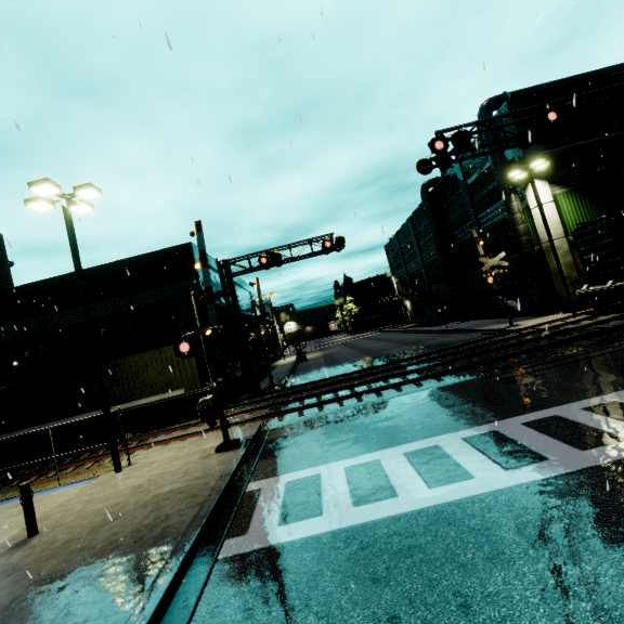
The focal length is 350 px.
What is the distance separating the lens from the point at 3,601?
5497mm

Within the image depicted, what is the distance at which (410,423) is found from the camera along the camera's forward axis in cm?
1016

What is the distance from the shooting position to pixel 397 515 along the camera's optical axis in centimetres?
578

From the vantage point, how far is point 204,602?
15.8 ft

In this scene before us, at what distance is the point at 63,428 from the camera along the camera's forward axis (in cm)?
1808

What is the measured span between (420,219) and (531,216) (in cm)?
2040

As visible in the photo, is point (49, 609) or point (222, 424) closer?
point (49, 609)

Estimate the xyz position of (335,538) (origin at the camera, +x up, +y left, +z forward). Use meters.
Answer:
(-3.56, -0.35, 5.53)

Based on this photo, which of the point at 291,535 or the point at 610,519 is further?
the point at 291,535

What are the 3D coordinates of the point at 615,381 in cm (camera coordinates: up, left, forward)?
(-184, -799, 943)

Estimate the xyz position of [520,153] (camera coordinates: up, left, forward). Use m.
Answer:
(10.83, -14.17, 23.84)

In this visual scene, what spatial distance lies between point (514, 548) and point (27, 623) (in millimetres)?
6647

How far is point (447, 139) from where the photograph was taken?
13.6 metres

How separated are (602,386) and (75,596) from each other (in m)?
12.1

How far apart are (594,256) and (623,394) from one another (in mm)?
15501

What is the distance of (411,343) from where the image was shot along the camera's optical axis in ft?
104

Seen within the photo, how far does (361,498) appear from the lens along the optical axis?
657 centimetres

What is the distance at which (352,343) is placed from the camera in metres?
52.4

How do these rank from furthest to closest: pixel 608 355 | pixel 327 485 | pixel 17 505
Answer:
pixel 608 355 > pixel 17 505 > pixel 327 485

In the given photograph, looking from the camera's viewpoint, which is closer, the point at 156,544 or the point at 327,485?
the point at 156,544

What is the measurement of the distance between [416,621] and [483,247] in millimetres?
32412

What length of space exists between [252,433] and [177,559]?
6.69 m

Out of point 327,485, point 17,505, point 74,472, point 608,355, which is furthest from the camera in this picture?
point 74,472
